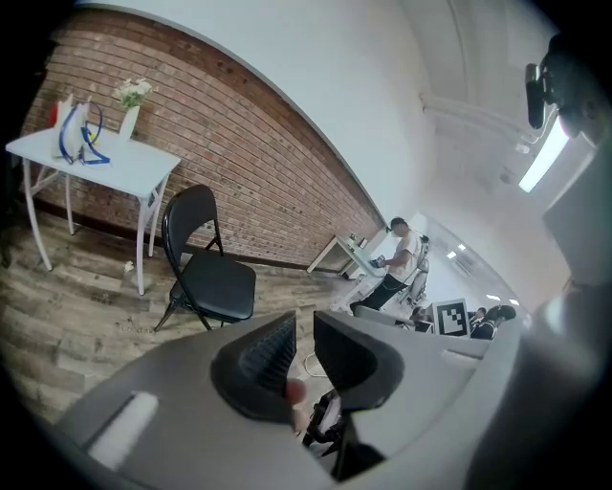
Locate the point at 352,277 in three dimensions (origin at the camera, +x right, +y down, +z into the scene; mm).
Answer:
(1050, 794, 3093)

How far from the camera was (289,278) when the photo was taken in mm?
1779

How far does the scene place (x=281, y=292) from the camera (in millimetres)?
1486

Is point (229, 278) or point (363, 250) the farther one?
point (363, 250)

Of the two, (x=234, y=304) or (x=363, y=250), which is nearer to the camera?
(x=234, y=304)

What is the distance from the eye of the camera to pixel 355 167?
1.245m

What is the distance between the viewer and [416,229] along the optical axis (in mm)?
2480

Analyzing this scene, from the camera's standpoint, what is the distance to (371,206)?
2.039 m

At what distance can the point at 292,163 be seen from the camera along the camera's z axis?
1.079 m

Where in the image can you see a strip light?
(540, 159)

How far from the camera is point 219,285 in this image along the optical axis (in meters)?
0.639

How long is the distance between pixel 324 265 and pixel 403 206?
5.939 feet

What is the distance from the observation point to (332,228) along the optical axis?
1.895 meters

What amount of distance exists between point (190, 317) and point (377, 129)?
2.082 metres

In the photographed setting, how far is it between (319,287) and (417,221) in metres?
2.332

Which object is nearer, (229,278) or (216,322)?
(229,278)

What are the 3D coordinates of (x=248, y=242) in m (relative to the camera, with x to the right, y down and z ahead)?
(-0.564, 0.010, 1.367)

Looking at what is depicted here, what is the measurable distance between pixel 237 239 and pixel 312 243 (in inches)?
37.41
